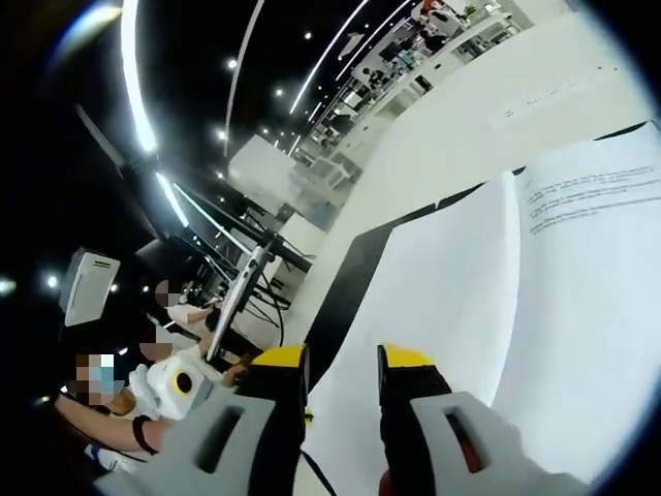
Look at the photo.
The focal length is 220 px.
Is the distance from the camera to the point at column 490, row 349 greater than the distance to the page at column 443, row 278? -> nope
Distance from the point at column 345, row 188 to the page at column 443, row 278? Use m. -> 3.185
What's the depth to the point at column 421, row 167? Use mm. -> 339
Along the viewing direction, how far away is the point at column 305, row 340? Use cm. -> 33.0
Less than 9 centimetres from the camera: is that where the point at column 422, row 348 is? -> nope
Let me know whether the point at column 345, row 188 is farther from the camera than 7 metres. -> nope
